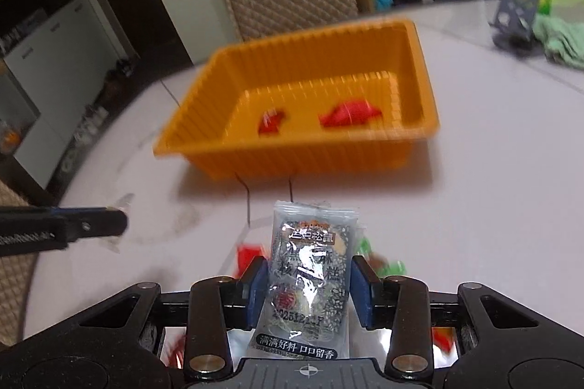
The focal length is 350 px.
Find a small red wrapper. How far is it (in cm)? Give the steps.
Position in the image: (353, 112)
Edges: (319, 115), (381, 110)
Span in pixels = sqrt((381 - 319)^2 + (115 - 110)^2) = 62 px
Actual span ≈ 6.9 cm
Depth = focal length * actual span / span in pixels = 350 * 6.9 / 62 = 39.0 cm
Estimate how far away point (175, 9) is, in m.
1.25
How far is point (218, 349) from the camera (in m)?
0.06
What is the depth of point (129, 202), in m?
0.40
